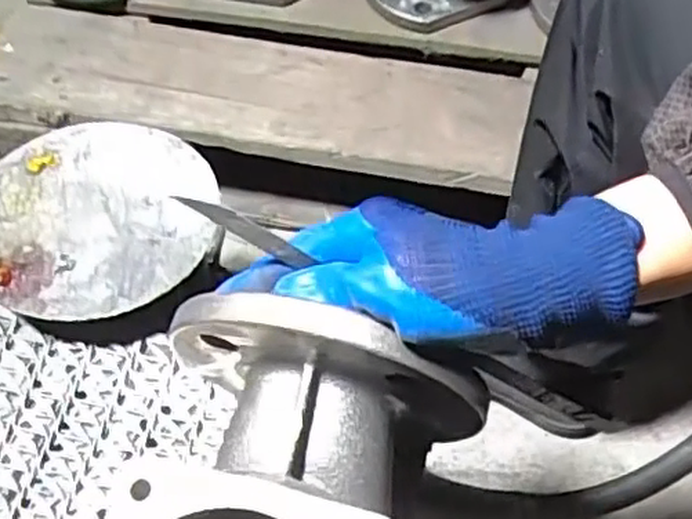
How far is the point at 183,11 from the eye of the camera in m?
0.799

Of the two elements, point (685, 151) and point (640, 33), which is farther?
point (640, 33)

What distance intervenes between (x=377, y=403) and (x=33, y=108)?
509 millimetres

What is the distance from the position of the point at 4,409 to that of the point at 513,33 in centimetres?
61.2

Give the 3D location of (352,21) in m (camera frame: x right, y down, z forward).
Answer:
(0.007, -0.249, 0.803)

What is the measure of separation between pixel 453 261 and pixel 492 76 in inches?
20.18

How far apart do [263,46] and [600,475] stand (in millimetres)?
527

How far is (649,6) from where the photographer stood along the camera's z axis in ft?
1.177

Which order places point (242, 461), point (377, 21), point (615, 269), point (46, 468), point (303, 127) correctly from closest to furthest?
point (615, 269)
point (242, 461)
point (46, 468)
point (303, 127)
point (377, 21)

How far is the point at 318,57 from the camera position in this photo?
772 millimetres

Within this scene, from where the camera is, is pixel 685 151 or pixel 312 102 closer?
pixel 685 151

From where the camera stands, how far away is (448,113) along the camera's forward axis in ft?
2.413

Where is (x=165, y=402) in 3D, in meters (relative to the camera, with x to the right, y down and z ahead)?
(-0.116, 0.092, 0.494)

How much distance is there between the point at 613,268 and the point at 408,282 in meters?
0.081

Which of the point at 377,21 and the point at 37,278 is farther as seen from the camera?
the point at 377,21

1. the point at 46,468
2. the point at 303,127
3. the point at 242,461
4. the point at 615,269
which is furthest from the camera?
the point at 303,127

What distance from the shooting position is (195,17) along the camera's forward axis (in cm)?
79.7

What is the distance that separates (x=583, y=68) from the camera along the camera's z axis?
1.318ft

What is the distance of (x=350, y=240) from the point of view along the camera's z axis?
331 mm

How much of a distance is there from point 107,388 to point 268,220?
0.351 metres

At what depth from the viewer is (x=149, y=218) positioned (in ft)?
1.707

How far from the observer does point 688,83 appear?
331 millimetres

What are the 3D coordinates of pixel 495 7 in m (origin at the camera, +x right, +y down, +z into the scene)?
(0.162, -0.274, 0.834)
